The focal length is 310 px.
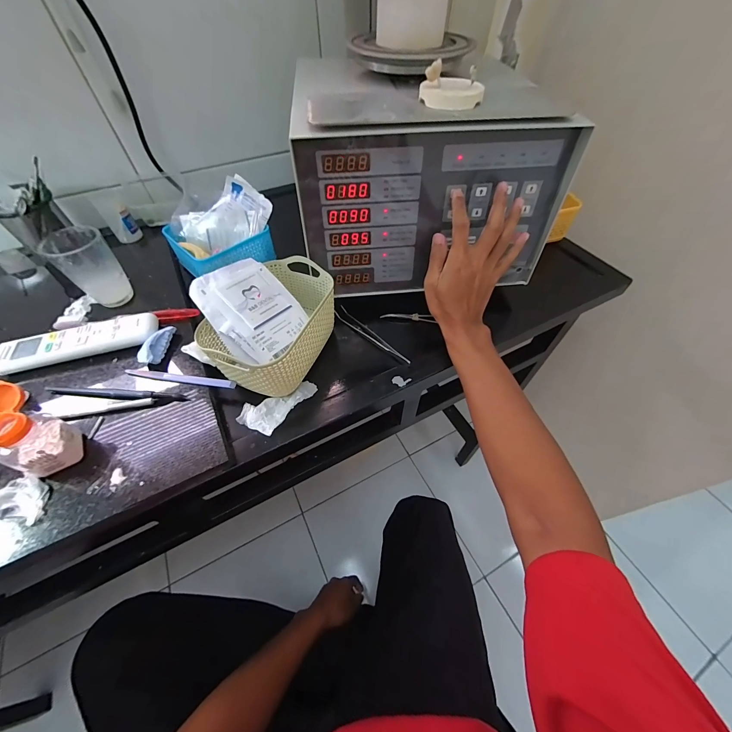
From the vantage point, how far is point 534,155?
363 mm

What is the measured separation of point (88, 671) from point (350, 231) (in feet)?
2.213

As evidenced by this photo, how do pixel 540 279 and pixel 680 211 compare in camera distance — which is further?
pixel 680 211

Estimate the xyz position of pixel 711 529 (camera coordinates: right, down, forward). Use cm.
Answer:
(99.2, 47.0, 89.0)

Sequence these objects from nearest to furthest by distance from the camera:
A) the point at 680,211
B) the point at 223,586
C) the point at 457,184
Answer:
1. the point at 457,184
2. the point at 680,211
3. the point at 223,586

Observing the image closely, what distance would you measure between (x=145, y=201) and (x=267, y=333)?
0.485 m

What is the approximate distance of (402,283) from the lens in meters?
0.453

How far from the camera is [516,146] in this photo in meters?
0.356

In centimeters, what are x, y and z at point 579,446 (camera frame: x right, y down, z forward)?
(61.0, 23.1, 88.5)

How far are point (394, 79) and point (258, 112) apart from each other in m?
0.355

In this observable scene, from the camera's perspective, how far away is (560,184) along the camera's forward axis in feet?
1.264

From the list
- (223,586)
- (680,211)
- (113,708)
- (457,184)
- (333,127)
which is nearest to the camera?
(333,127)

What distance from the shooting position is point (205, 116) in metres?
0.599

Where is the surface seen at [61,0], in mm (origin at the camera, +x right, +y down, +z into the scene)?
(-418, -502, 425)

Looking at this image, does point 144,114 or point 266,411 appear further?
point 144,114

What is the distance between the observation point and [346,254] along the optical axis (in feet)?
1.367

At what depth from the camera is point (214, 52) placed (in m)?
0.558

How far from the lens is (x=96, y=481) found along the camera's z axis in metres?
0.310

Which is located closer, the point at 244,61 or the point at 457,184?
the point at 457,184

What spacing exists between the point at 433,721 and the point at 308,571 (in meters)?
0.647

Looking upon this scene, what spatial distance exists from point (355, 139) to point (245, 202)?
246 millimetres

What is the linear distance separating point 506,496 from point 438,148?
1.254 ft

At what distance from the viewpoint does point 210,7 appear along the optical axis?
522 mm
